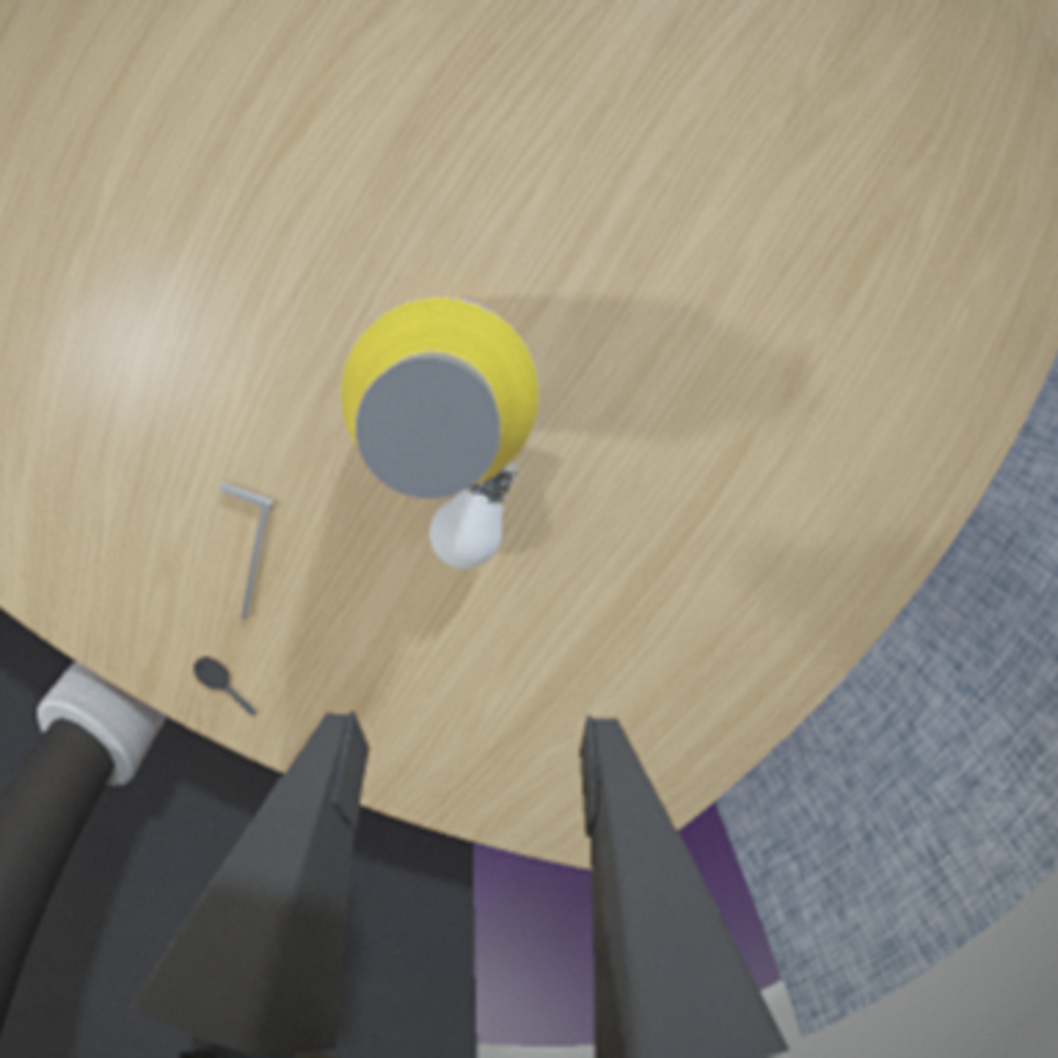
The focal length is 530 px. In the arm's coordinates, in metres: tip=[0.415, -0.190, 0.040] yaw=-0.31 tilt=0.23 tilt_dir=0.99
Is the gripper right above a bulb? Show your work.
Bulb: pixel (472, 522)
Where the gripper would land: (471, 536)
Error right in the picture ≈ 0.001 m
Error up in the picture ≈ 0.004 m
Picture right, in the arm's axes = (cos(yaw), sin(yaw)) = (cos(-0.31), sin(-0.31)) = (0.952, -0.305)
Picture up, in the arm's axes = (-sin(yaw), cos(yaw)) = (0.305, 0.952)
Move = error right × picture right + error up × picture up = 0.001 × (0.952, -0.305) + 0.004 × (0.305, 0.952) = (0.002, 0.004) m
Goal = tip + move = (0.415, -0.190) + (0.002, 0.004) = (0.417, -0.186) m
Length of the move = √(0.002² + 0.004²) = 0.004 m
Lined up (within 0.02 m)? 0.004 < 0.02, so yes
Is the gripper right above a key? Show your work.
Key: pixel (219, 681)
Where the gripper would land: (471, 536)
Error right in the picture ≈ -0.157 m
Error up in the picture ≈ -0.105 m
Picture right, in the arm's axes = (cos(yaw), sin(yaw)) = (cos(-0.31), sin(-0.31)) = (0.952, -0.305)
Picture up, in the arm's axes = (-sin(yaw), cos(yaw)) = (0.305, 0.952)
Move = error right × picture right + error up × picture up = -0.157 × (0.952, -0.305) + (-0.105) × (0.305, 0.952) = (-0.181, -0.052) m
Goal = tip + move = (0.415, -0.190) + (-0.181, -0.052) = (0.234, -0.242) m
Length of the move = √((-0.181)² + (-0.052)²) = 0.188 m
Lined up (within 0.02 m)? 0.188 ≥ 0.02, so no
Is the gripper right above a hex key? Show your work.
Hex key: pixel (257, 541)
Where the gripper would land: (471, 536)
Error right in the picture ≈ -0.104 m
Error up in the picture ≈ -0.011 m
Picture right, in the arm's axes = (cos(yaw), sin(yaw)) = (cos(-0.31), sin(-0.31)) = (0.952, -0.305)
Picture up, in the arm's axes = (-sin(yaw), cos(yaw)) = (0.305, 0.952)
Move = error right × picture right + error up × picture up = -0.104 × (0.952, -0.305) + (-0.011) × (0.305, 0.952) = (-0.102, 0.021) m
Goal = tip + move = (0.415, -0.190) + (-0.102, 0.021) = (0.313, -0.169) m
Length of the move = √((-0.102)² + 0.021²) = 0.104 m
Lined up (within 0.02 m)? 0.104 ≥ 0.02, so no
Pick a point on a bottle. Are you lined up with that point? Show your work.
Bottle: pixel (439, 400)
Where the gripper would land: (471, 536)
Error right in the picture ≈ -0.003 m
Error up in the picture ≈ 0.072 m
Picture right, in the arm's axes = (cos(yaw), sin(yaw)) = (cos(-0.31), sin(-0.31)) = (0.952, -0.305)
Picture up, in the arm's axes = (-sin(yaw), cos(yaw)) = (0.305, 0.952)
Move = error right × picture right + error up × picture up = -0.003 × (0.952, -0.305) + 0.072 × (0.305, 0.952) = (0.019, 0.069) m
Goal = tip + move = (0.415, -0.190) + (0.019, 0.069) = (0.434, -0.121) m
Length of the move = √(0.019² + 0.069²) = 0.072 m
Lined up (within 0.02 m)? 0.072 ≥ 0.02, so no
